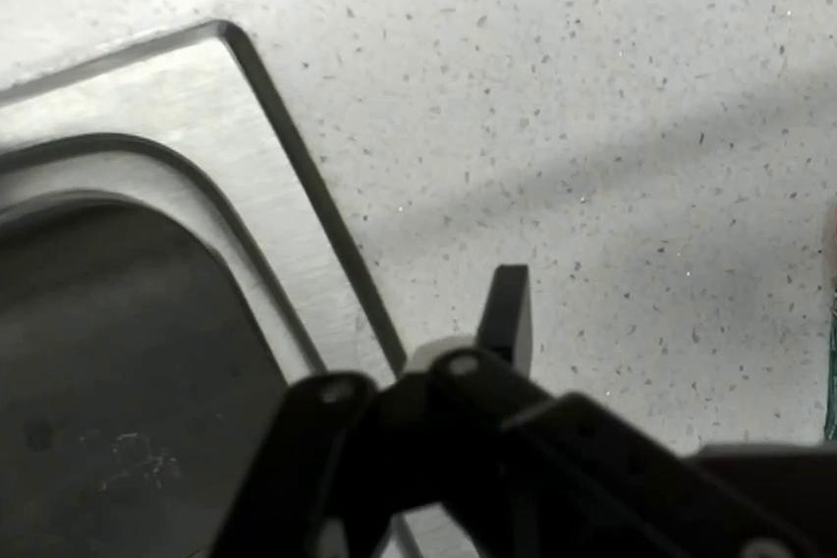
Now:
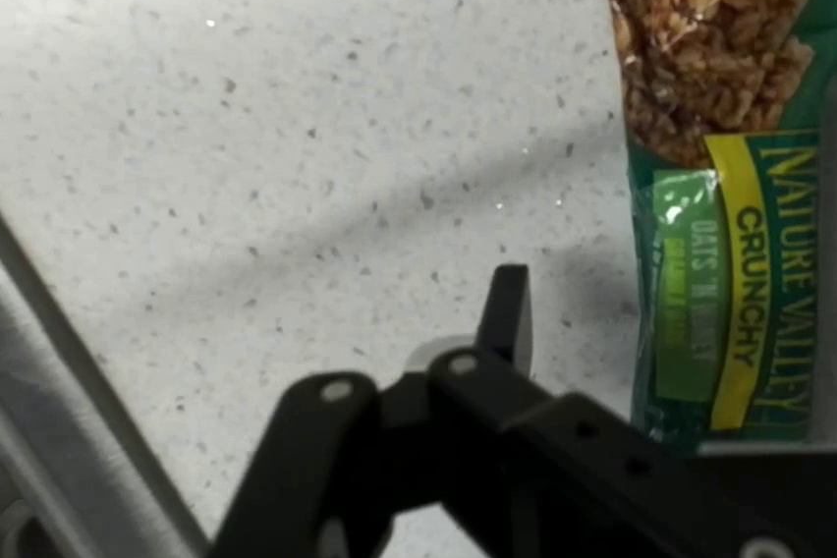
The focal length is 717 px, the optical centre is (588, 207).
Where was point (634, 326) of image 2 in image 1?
[821, 417]
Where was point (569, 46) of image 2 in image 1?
[798, 247]
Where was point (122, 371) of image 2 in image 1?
hidden
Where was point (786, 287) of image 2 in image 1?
out of view
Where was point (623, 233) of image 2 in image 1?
[820, 359]
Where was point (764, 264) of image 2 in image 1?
out of view
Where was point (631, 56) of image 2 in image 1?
out of view
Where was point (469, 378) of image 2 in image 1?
on the gripper
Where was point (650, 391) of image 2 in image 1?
out of view
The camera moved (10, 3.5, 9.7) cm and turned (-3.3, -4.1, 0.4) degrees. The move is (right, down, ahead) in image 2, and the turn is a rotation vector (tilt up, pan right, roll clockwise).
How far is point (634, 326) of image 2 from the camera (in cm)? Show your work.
Same point in image 1: (821, 417)
Lens distortion: small
With the camera's turn undone = (821, 417) rotated by (3.3, 4.1, -0.4) degrees = (876, 376)
Disparity in x = 876 − 634 = 242 px
Pixels from centre = 876 − 588 = 288 px
Depth = (focal length × move right − pixels from centre × move ahead) / disparity = (717 × 10 − 288 × 9.7) / 242 = (7170 − 2793.6) / 242 = 4376.4 / 242 = 18.1 cm
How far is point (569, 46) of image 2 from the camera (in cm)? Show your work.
Same point in image 1: (798, 247)
Lens distortion: small
With the camera's turn undone = (798, 247) rotated by (3.3, 4.1, -0.4) degrees = (855, 204)
Disparity in x = 855 − 569 = 286 px
Pixels from centre = 855 − 588 = 267 px
Depth = (focal length × move right − pixels from centre × move ahead) / disparity = (717 × 10 − 267 × 9.7) / 286 = (7170 − 2589.9) / 286 = 4580.1 / 286 = 16.0 cm
